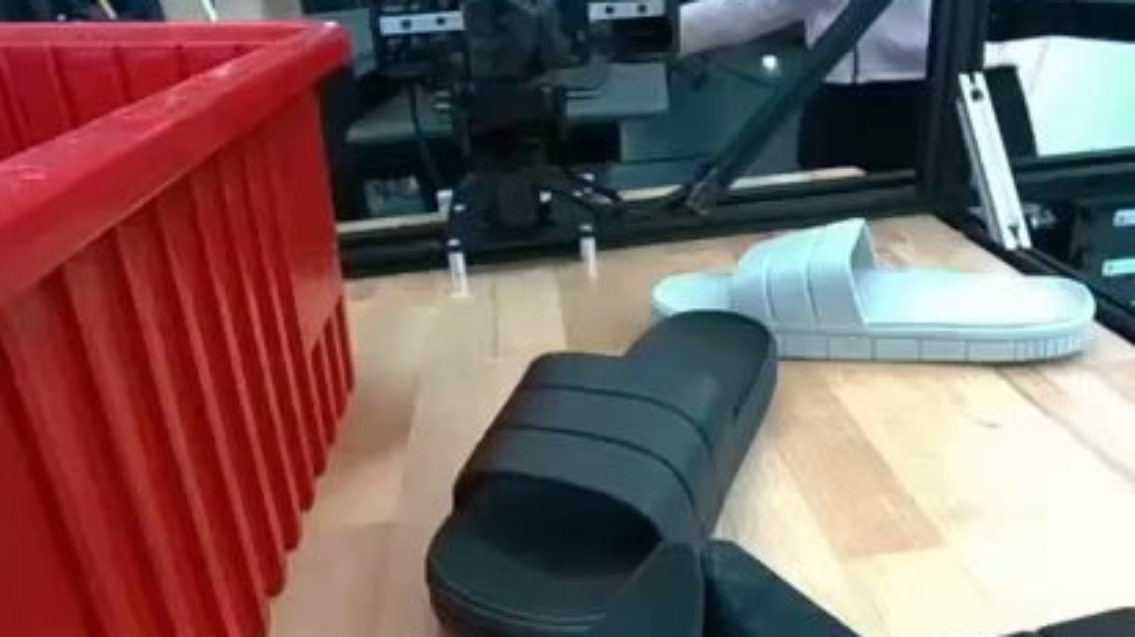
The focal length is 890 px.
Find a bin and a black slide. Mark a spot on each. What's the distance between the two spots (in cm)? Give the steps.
Bin: at (39, 376), depth ≈ 17.9 cm
Black slide: at (601, 467), depth ≈ 34.0 cm
Offset across the image ≈ 11.5 cm
Depth offset = 34.0 - 17.9 = 16.1 cm
Total distance = √(offset across the image² + depth offset²) = √(11.5² + 16.1²) = 19.8 cm
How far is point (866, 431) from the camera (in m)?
0.46
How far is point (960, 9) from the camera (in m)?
0.69
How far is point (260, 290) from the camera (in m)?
0.35
